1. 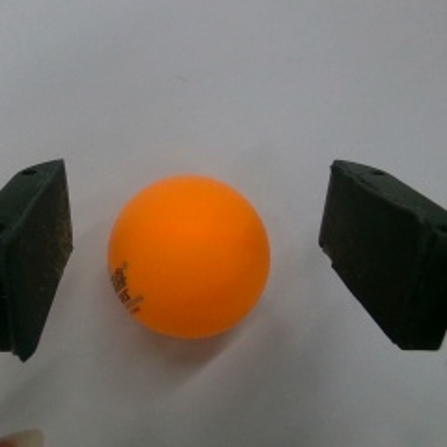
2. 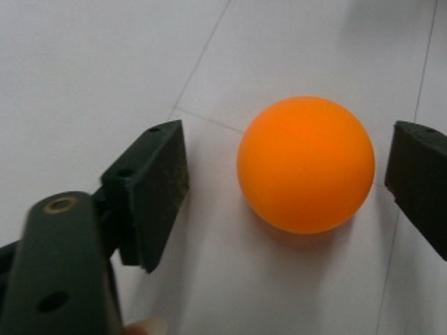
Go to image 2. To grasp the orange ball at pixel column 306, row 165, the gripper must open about four centimetres.
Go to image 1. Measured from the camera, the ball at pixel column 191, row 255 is eight centimetres away.
